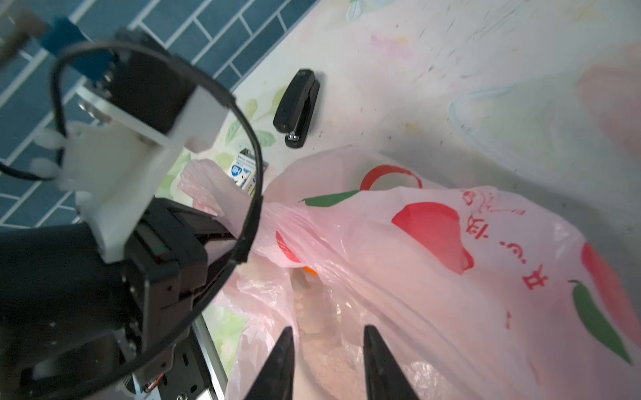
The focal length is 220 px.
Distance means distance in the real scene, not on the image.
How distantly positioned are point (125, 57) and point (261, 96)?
13.29 inches

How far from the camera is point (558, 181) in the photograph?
0.233 metres

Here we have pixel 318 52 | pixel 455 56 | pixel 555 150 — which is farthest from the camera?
pixel 318 52

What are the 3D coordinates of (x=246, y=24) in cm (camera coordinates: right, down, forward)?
(-14.2, -30.8, 40.2)

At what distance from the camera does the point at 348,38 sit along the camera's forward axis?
36.7 centimetres

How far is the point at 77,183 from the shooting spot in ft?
0.315

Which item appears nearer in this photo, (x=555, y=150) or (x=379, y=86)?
(x=555, y=150)

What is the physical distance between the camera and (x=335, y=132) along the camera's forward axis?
32.9 cm

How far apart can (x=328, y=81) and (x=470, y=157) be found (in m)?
0.231

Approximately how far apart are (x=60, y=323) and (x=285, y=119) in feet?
0.878

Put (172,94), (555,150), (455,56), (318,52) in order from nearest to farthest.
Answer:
(172,94)
(555,150)
(455,56)
(318,52)

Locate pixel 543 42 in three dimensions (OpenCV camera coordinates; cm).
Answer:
(26.3, -18.9, 27.2)

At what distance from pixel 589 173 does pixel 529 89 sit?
0.107m

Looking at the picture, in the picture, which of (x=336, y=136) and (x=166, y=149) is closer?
(x=166, y=149)

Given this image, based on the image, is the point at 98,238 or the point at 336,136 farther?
the point at 336,136

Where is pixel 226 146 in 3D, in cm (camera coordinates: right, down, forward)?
(-17.0, -10.0, 38.9)

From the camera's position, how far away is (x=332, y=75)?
35.8cm

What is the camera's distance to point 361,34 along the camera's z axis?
36.1cm

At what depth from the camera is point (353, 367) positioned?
246 mm

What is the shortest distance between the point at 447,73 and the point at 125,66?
0.341m

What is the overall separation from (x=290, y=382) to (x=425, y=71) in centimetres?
36.2

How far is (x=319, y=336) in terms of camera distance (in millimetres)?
265

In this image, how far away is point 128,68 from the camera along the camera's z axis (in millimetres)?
86
